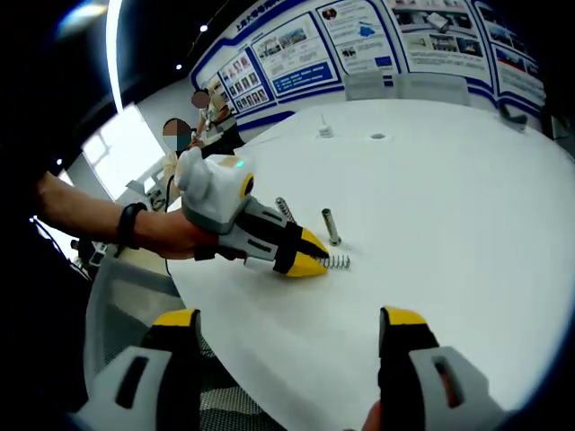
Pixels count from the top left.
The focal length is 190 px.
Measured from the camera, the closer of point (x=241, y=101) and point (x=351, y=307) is point (x=351, y=307).
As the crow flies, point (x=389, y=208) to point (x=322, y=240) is 5 inches.
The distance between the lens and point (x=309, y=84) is 80 inches.
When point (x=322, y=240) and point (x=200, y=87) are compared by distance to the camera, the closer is point (x=322, y=240).
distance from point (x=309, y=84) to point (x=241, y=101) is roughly 63 inches
